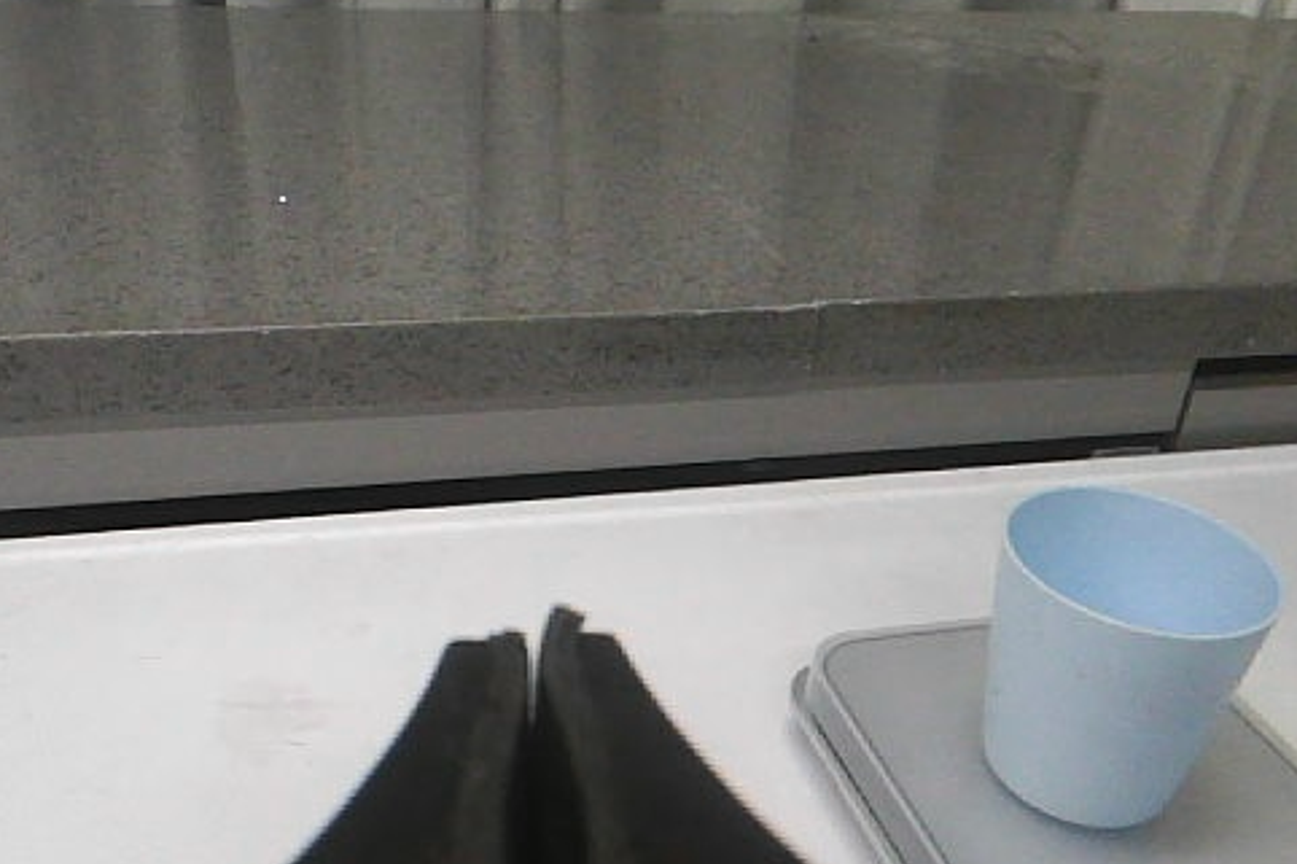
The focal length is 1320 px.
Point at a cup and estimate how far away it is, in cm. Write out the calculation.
Position in the image: (1123, 693)
Edge pixels: (1087, 823), (1157, 500)
Size in the image = √((1157 − 1087)² + (823 − 500)²) = 330 px
Physical size ≈ 9.9 cm
Distance from the camera = focal length × physical size / size in the image = 1320 × 9.9 / 330 = 39.6 cm
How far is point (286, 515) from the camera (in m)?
0.600
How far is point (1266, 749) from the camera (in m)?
0.433
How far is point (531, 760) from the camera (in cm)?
11.2
